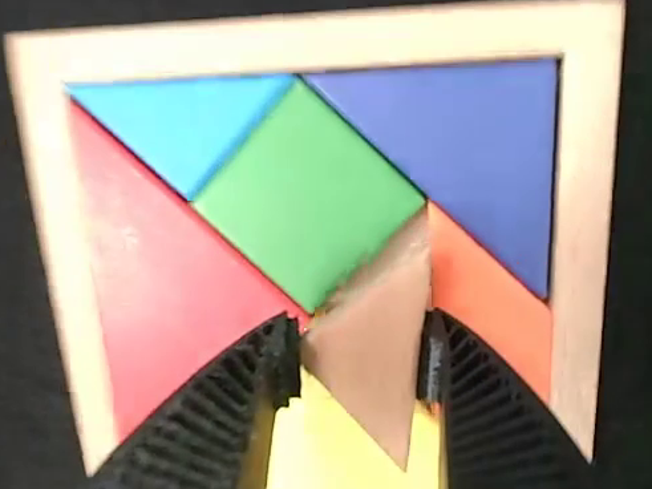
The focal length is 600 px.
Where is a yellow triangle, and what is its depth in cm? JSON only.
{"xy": [328, 464], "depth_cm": 15.5}
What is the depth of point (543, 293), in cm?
13.0
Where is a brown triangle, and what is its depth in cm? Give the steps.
Pixel: (360, 347)
Edge pixels: (310, 327), (418, 341)
Span in pixels = √((418 − 310)² + (341 − 327)²) = 109 px
Real span ≈ 2.2 cm
Distance = focal length × real span ÷ span in pixels = 600 × 2.2 ÷ 109 = 12.1 cm
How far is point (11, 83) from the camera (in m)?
0.135
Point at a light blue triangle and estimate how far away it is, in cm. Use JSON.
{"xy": [183, 125], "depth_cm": 12.9}
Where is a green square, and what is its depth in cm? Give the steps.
Pixel: (307, 198)
Edge pixels: (245, 142), (369, 258)
Span in pixels = √((369 − 245)² + (258 − 142)²) = 170 px
Real span ≈ 3.6 cm
Distance = focal length × real span ÷ span in pixels = 600 × 3.6 ÷ 170 = 12.7 cm
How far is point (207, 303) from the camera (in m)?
0.140
